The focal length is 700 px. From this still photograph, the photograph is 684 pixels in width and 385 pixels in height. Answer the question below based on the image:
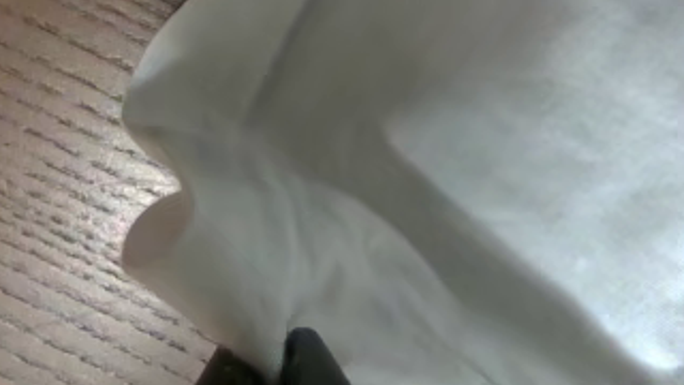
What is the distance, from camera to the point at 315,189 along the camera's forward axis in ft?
0.398

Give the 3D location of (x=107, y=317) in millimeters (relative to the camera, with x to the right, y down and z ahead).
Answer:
(-46, 24, 134)

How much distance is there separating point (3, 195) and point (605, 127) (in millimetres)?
107

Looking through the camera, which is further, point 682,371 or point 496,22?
point 682,371

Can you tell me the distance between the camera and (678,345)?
0.441ft

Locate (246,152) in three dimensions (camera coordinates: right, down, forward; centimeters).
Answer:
(-1.7, -0.7, 11.9)

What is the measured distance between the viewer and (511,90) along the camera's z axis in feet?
0.380

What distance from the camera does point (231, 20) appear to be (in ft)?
0.363

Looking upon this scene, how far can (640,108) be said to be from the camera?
0.118m

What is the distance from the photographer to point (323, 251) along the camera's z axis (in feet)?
0.409

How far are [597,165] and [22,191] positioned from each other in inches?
3.99

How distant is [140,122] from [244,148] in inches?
0.75

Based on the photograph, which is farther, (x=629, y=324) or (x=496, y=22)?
(x=629, y=324)

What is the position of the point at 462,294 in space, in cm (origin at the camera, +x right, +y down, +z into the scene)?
(2.1, 1.8, 13.0)

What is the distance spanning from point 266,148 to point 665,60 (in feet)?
0.218

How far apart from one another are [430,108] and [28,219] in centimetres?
7.6

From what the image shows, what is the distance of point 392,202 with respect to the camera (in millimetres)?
123

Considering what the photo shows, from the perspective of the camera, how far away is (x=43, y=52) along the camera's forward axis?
0.114 m

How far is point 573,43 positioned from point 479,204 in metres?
0.031

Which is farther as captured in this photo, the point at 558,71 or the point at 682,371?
the point at 682,371

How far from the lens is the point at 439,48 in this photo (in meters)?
0.113
